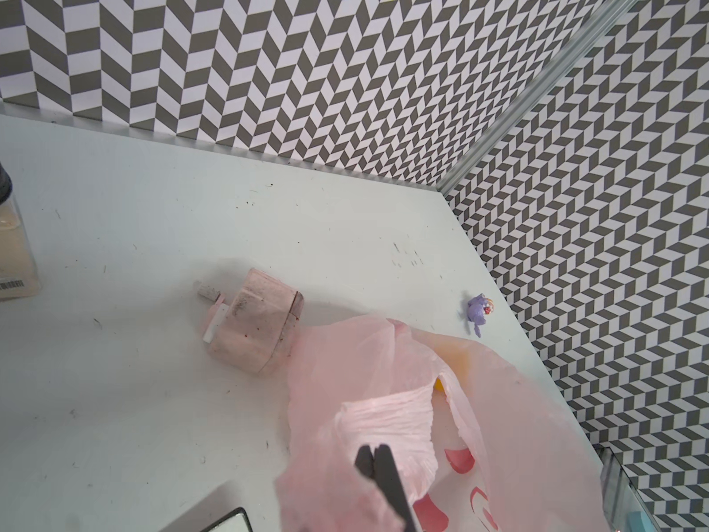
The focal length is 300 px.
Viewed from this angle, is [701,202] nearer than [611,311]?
Yes

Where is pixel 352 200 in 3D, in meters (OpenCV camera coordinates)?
(0.000, -0.110, 0.562)

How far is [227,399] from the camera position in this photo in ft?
0.89

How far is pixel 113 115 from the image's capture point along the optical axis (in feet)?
1.21

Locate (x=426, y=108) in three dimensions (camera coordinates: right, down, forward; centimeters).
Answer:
(14.4, -28.4, 59.9)

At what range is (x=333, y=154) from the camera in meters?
0.58

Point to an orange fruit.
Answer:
[454, 367]

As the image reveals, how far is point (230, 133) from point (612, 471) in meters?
0.94

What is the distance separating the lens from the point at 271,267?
0.38m

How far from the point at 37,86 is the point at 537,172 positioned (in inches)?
33.10

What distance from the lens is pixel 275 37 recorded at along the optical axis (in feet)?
1.26

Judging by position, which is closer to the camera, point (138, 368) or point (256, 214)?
point (138, 368)

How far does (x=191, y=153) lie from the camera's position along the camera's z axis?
0.40 meters

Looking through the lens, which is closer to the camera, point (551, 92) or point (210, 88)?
point (210, 88)

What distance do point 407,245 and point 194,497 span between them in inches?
18.84

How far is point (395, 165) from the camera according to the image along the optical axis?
2.293ft

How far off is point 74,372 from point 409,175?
2.287 ft

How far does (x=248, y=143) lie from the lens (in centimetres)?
48.3
